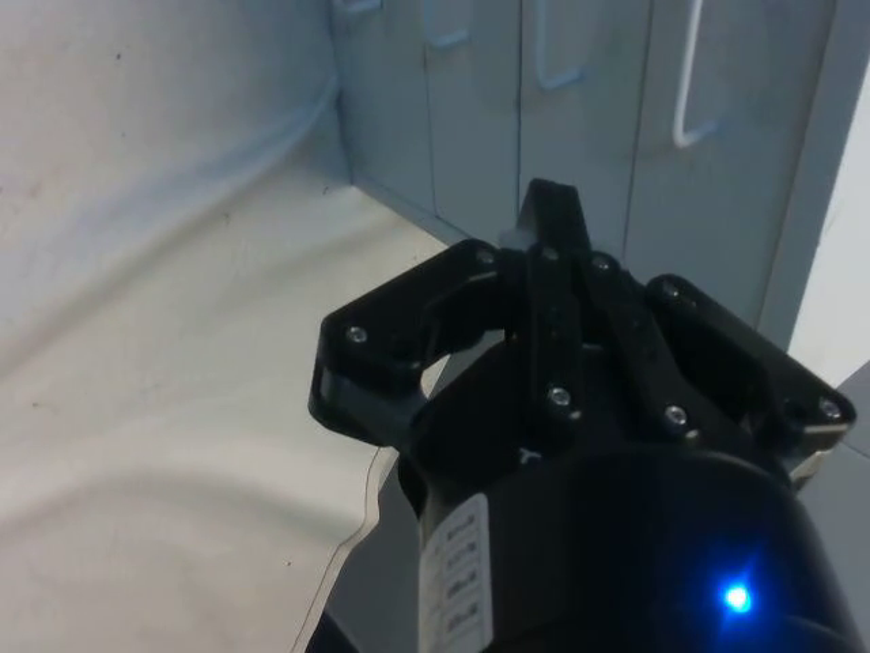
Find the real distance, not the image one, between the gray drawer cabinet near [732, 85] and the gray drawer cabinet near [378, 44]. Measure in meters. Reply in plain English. The actual distance between the gray drawer cabinet near [732, 85] and the gray drawer cabinet near [378, 44] is close to 0.241 m.
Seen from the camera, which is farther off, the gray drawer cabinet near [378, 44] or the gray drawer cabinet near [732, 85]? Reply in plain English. Of the gray drawer cabinet near [378, 44] and the gray drawer cabinet near [732, 85], the one farther from the camera is the gray drawer cabinet near [378, 44].
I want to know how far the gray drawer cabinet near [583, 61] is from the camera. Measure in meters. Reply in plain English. Looking through the camera, the gray drawer cabinet near [583, 61] is about 0.364 m away.
